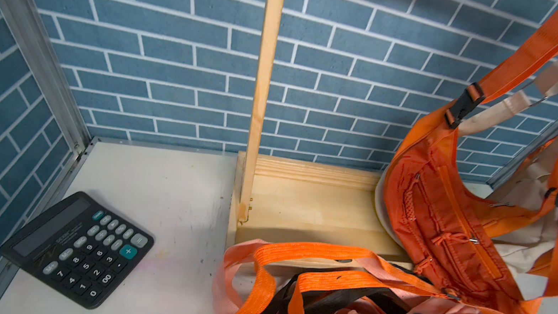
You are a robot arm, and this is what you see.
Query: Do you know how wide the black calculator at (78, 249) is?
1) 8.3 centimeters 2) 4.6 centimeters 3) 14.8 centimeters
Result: 3
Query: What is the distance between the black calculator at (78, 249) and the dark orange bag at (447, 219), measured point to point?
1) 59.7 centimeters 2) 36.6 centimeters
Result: 1
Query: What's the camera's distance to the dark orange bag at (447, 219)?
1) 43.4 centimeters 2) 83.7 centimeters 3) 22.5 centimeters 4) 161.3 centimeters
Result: 1
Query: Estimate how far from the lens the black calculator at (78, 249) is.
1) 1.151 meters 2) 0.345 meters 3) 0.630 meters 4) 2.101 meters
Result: 2
